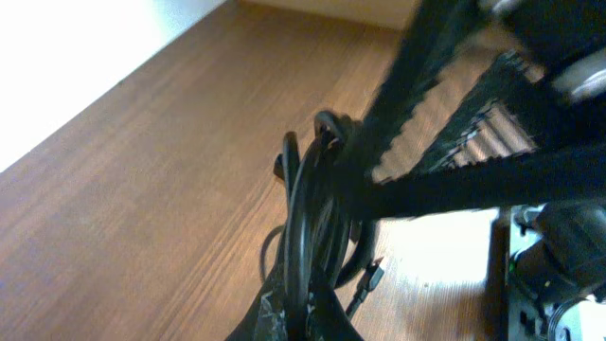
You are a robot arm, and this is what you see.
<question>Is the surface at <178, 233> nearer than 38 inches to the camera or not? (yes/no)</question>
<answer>yes</answer>
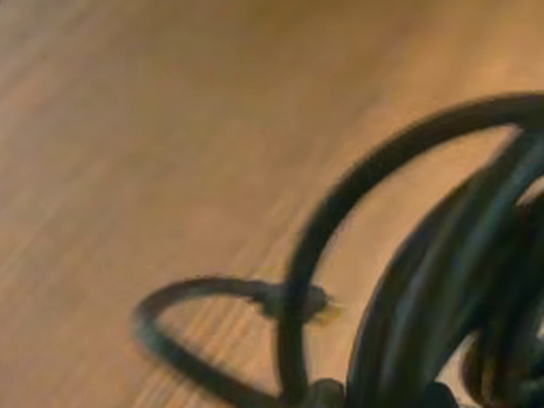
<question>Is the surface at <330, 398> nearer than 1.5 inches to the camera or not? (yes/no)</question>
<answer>no</answer>
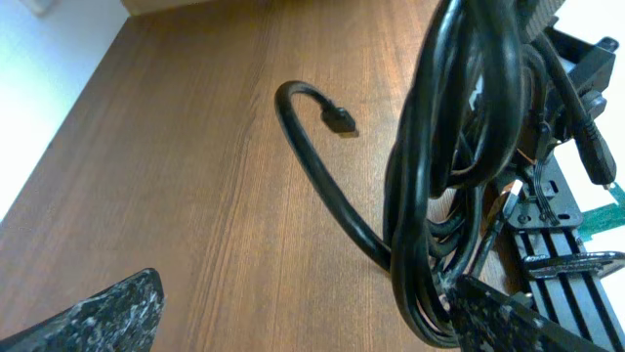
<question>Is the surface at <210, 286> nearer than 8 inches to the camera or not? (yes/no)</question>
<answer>no</answer>
